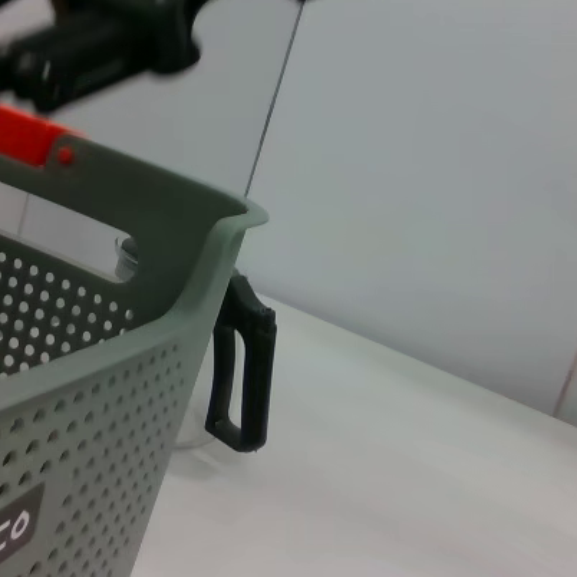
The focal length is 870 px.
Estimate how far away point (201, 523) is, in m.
0.500
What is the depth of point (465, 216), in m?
0.925
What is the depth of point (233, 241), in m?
0.345
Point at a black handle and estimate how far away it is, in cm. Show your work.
Position in the image: (244, 315)
Opposite edges: (234, 449), (249, 285)
Size in the image = sqrt((249 - 234)**2 + (449 - 285)**2) = 165 px
Actual size ~ 10.5 cm
Depth = focal length * actual size / size in the image = 870 * 10.5 / 165 = 55.4 cm
